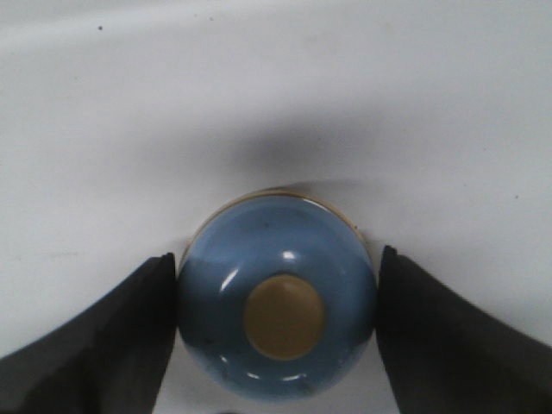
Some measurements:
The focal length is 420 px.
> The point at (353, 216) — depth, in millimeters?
It's about 147 millimeters away.
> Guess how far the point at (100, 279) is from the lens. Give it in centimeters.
The point at (100, 279) sits about 14.2 centimeters away.
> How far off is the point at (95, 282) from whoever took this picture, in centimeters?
Close to 14.2 centimeters.
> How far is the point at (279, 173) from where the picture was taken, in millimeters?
147 millimeters.
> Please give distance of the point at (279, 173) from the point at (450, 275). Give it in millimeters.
It comes to 69 millimeters.
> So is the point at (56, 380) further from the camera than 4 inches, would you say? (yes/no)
No
